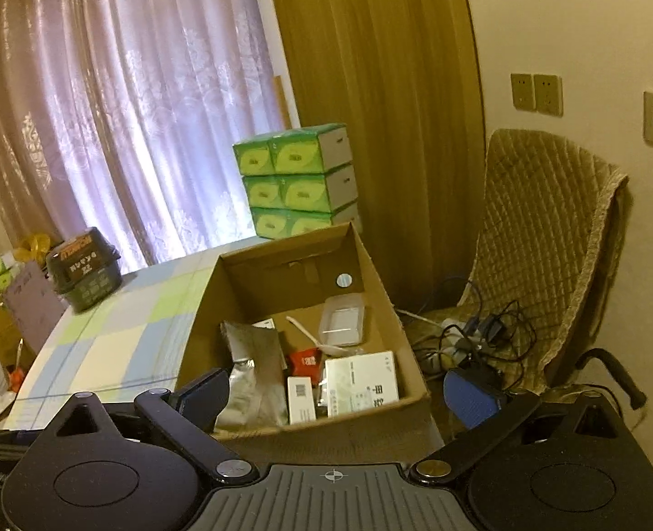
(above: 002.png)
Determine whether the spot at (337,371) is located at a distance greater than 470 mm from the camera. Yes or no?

No

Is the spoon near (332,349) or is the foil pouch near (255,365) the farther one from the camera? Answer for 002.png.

spoon

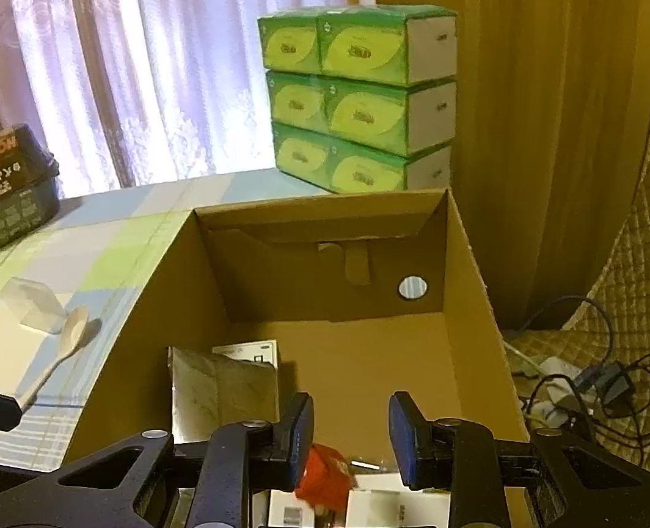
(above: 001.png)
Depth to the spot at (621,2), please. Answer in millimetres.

517

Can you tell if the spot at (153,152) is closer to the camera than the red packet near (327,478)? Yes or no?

No

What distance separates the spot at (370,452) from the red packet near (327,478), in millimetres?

78

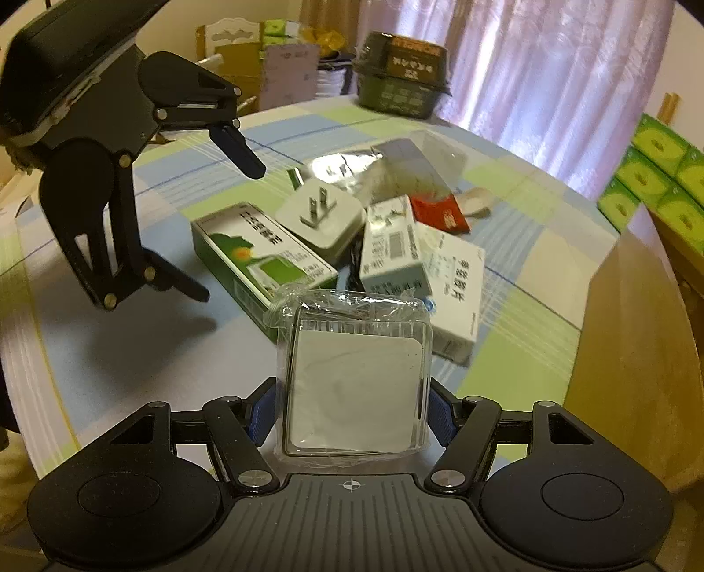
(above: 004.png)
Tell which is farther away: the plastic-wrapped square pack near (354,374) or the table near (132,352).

table

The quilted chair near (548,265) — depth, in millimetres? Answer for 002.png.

588

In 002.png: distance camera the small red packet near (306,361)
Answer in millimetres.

413

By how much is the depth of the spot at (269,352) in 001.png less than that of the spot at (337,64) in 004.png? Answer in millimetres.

836

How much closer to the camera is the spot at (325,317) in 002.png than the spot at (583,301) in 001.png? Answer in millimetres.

267

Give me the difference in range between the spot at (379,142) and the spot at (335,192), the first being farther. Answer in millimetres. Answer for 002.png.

149

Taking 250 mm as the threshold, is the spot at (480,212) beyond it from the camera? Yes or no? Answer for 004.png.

Yes

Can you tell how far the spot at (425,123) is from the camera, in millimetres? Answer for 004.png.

583

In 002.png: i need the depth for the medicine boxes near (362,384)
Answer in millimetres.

314

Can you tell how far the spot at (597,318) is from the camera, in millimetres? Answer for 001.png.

723

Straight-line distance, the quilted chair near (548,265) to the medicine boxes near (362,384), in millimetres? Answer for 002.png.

511

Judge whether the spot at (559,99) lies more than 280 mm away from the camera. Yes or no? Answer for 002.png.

Yes

